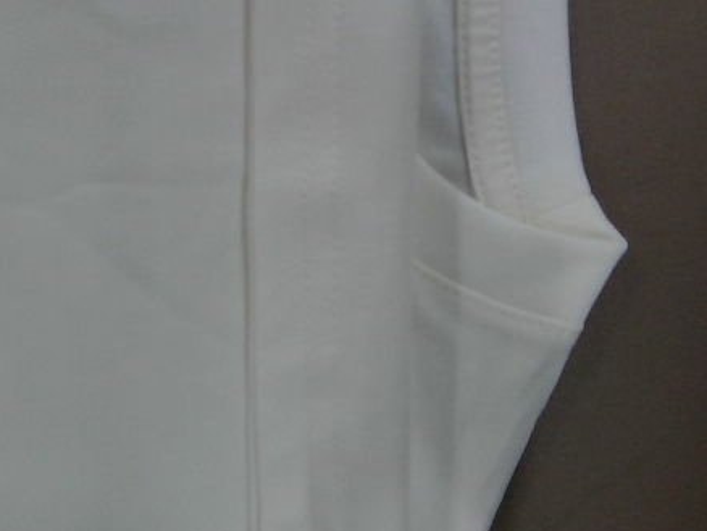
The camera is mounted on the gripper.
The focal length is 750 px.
- Camera-to-point (596, 359) range?
A. 0.45m
B. 0.19m
C. 0.29m
D. 0.12m
- B. 0.19m
- Need depth of point (664, 433) from the camera.
A. 0.19m
B. 0.38m
- A. 0.19m
- Roughly how far is point (564, 66) from point (20, 5) in the actual scene?
A. 0.06m
B. 0.12m
- B. 0.12m
- Estimate the camera's range to point (520, 247).
A. 0.33m
B. 0.18m
- B. 0.18m
- Compared with point (20, 5), is point (604, 344) farther from the camera?
A. Yes
B. No
- A. Yes
- How far off is point (531, 36) from whoever took this picture?
A. 0.27m
B. 0.17m
- B. 0.17m
- Camera-to-point (564, 66) range?
A. 0.36m
B. 0.09m
C. 0.74m
D. 0.18m
- D. 0.18m
